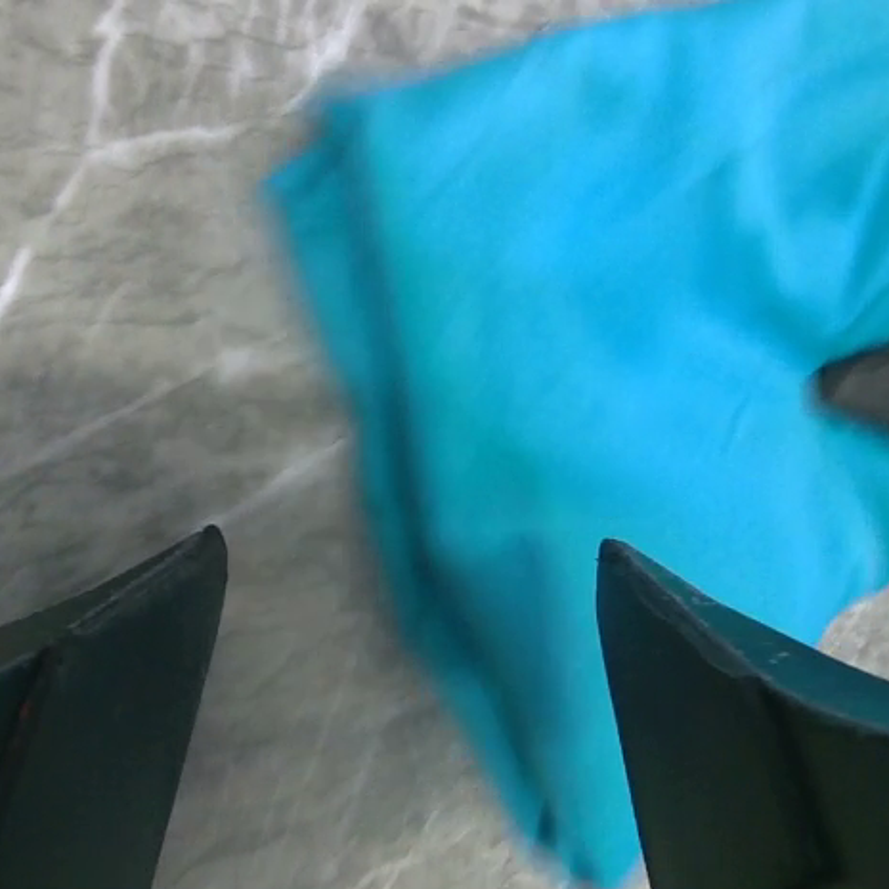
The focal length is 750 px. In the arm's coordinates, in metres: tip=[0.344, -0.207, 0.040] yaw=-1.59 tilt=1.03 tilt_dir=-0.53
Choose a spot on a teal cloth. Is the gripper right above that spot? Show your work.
Teal cloth: at (585, 249)
Going straight down, the gripper lands at: (335, 537)
Gap right in the image ≈ 0.060 m
Gap up in the image ≈ 0.071 m
Image right, in the arm's axes = (cos(yaw), sin(yaw)) = (cos(-1.59), sin(-1.59)) = (-0.019, -1.000)
Image up, in the arm's axes = (-sin(yaw), cos(yaw)) = (1.000, -0.019)
Move = gap right · image right + gap up · image up = 0.060 · (-0.019, -1.000) + 0.071 · (1.000, -0.019) = (0.070, -0.061) m
Target = tip + move = (0.344, -0.207) + (0.070, -0.061) = (0.414, -0.268) m
Length of the move = √(0.070² + (-0.061)²) = 0.093 m
Lined up (within 0.02 m)? 0.093 ≥ 0.02, so no
